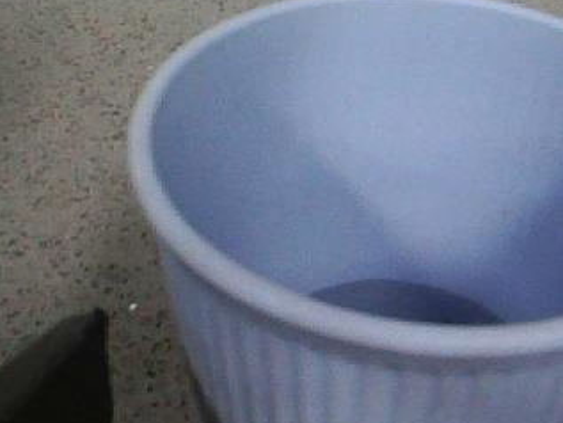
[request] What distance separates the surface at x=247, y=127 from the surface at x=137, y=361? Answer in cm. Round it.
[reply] I'd say 10 cm.
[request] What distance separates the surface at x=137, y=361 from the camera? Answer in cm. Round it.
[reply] It's about 23 cm away.
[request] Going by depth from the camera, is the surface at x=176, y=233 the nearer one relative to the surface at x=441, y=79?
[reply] Yes
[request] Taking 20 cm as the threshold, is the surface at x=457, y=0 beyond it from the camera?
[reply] No
